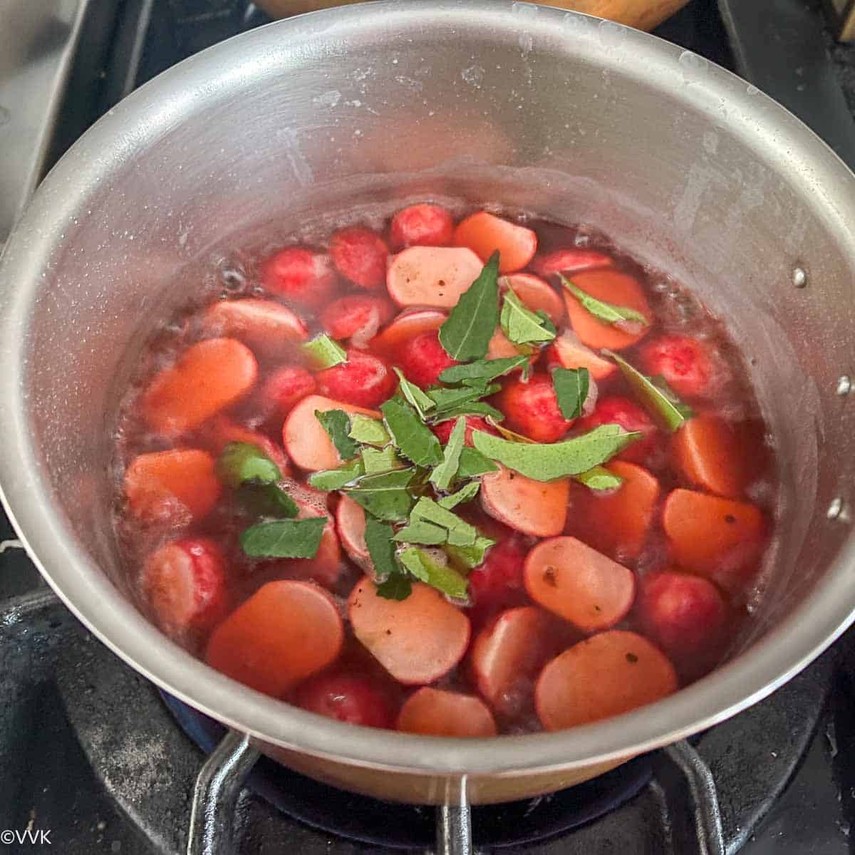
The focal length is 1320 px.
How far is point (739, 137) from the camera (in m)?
0.327
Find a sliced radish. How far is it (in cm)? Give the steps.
Pixel: (603, 680)
Edges: (534, 701), (667, 660)
Size in pixels = sqrt((667 - 534)**2 + (701 - 660)**2) = 139 px
True size ~ 3.2 cm
Distance = focal length * true size / size in pixels = 1320 * 3.2 / 139 = 30.4 cm
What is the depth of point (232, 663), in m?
0.303
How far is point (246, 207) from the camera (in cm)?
37.2
